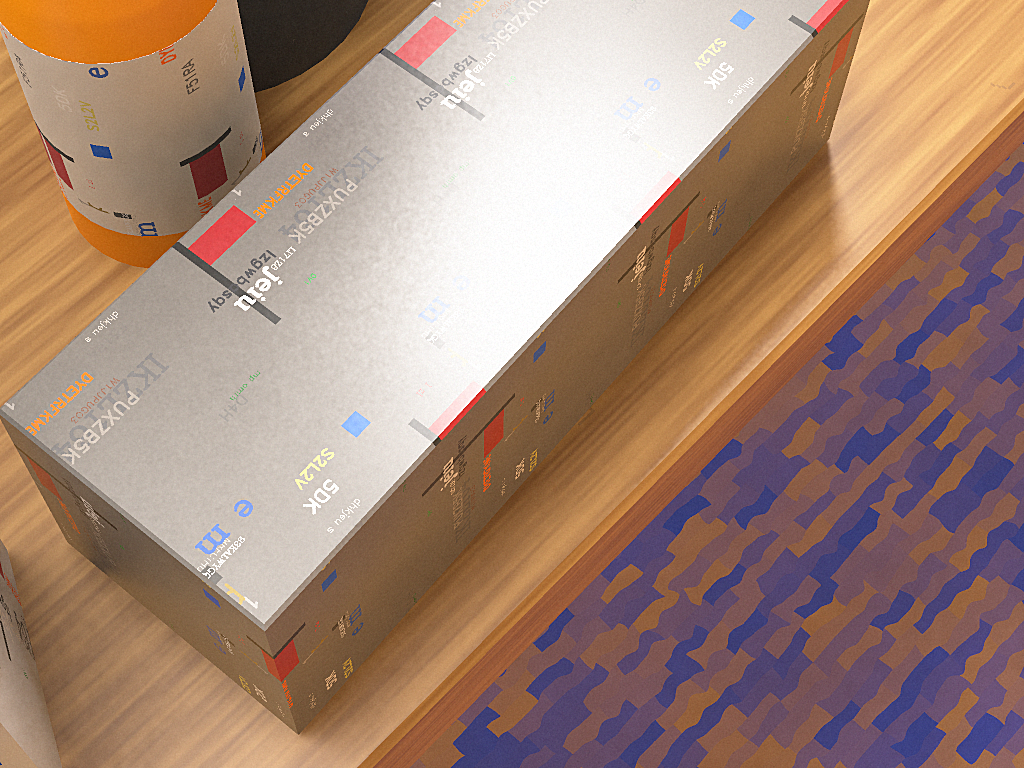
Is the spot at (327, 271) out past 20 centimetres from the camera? Yes
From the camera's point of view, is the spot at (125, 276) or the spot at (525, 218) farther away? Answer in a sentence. Depth comparison of the spot at (525, 218) and the spot at (125, 276): the farther is the spot at (125, 276).
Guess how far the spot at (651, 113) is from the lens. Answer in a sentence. In this image, the depth of the spot at (651, 113) is roughly 37.3 centimetres.
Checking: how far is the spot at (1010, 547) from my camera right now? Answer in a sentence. Measured from the camera, the spot at (1010, 547) is 112.3 centimetres away.
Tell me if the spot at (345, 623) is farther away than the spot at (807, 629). No
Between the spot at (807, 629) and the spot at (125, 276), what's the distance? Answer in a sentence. As the crow flies, the spot at (807, 629) to the spot at (125, 276) is 74.2 centimetres.
